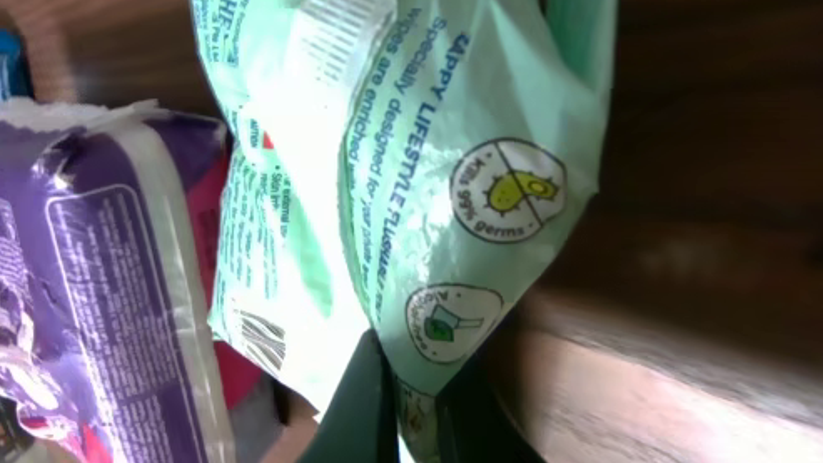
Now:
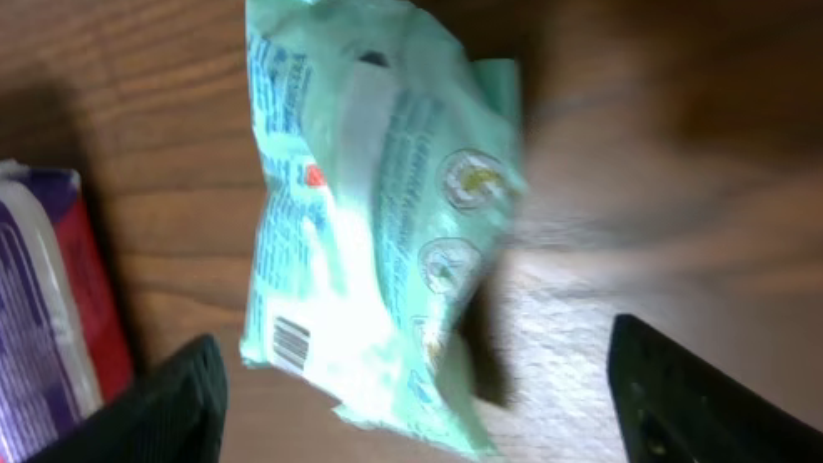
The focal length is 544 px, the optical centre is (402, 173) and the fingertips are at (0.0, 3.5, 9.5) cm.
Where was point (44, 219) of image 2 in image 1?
[175, 182]
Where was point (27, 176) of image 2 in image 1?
[167, 121]
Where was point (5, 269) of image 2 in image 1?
[122, 243]
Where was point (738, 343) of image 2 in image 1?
out of view
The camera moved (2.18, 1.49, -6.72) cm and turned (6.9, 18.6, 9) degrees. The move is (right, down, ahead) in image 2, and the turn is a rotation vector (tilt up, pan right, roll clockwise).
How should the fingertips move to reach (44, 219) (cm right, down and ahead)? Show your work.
In image 1: (175, 182)
Lens distortion: small
Without the rotation = (175, 182) rotated by (-6.9, -18.6, -9) degrees = (-69, 319)
Parallax in x = -69 - 44 = -113 px
Pixels from centre = -69 - 402 = -471 px
Depth = (focal length * move right - pixels from centre * move ahead) / parallax = (544 * 2.18 - (-471) * (-6.72)) / (-113) = (1185.92 - 3165.12) / (-113) = -1979.2 / (-113) = 17.5 cm
Right of the camera ≈ -11.7 cm
Down from the camera ≈ 1.5 cm
Offset = (right, down, depth) - fingertips = (-11.7, 1.5, 17.5) - (0.0, 3.5, 9.5) = (-11.7, -2.0, 8.0) cm
Between the fingers? no
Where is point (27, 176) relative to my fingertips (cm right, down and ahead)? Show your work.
In image 1: (167, 121)
Lens distortion: small
Without the rotation = (167, 121) rotated by (-6.9, -18.6, -9) degrees = (-88, 245)
Parallax in x = -88 - 27 = -115 px
Pixels from centre = -88 - 402 = -490 px
Depth = (focal length * move right - pixels from centre * move ahead) / parallax = (544 * 2.18 - (-490) * (-6.72)) / (-115) = (1185.92 - 3292.8) / (-115) = -2106.88 / (-115) = 18.3 cm
Right of the camera ≈ -12.8 cm
Down from the camera ≈ 0.1 cm
Offset = (right, down, depth) - fingertips = (-12.8, 0.1, 18.3) - (0.0, 3.5, 9.5) = (-12.8, -3.4, 8.8) cm
Between the fingers? no
